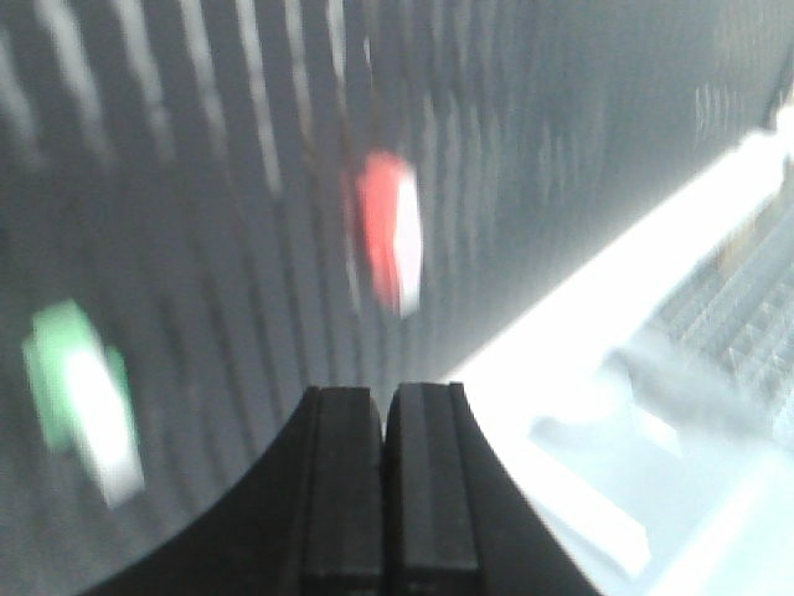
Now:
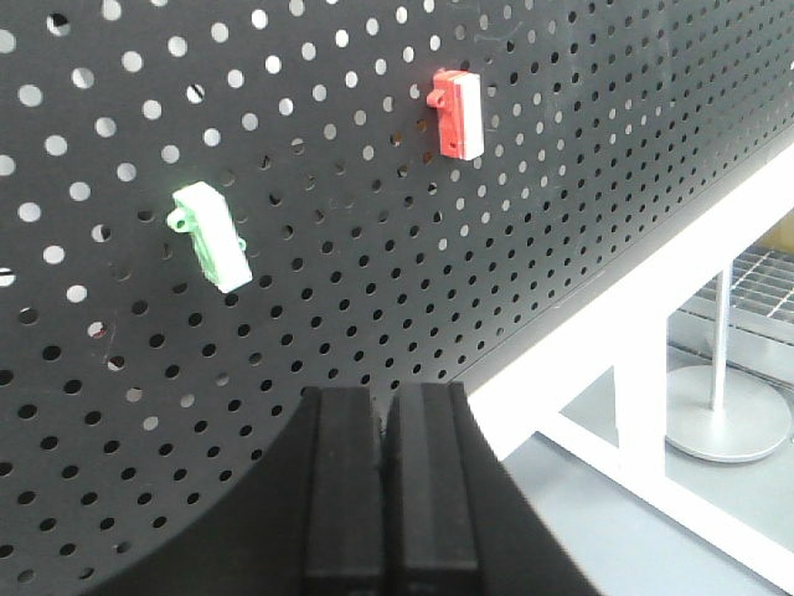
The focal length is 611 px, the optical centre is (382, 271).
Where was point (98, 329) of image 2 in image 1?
out of view
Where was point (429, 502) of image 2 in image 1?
on the gripper
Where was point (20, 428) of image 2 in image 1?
out of view
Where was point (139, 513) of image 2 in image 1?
out of view
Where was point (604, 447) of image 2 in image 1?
hidden
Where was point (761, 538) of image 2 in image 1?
[593, 497]
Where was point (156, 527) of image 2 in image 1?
out of view
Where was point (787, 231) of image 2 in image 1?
hidden
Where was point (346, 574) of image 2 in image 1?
on the gripper
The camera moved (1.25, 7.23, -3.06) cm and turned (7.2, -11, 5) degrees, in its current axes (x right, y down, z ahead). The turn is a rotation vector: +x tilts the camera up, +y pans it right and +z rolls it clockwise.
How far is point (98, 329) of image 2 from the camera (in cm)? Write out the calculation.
In image 1: out of view, so can't triangulate
Estimated depth ~ 22.4 cm
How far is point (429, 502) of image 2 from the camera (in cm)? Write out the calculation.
In image 1: it moves with the camera, so can't triangulate
Estimated depth ~ 7.8 cm
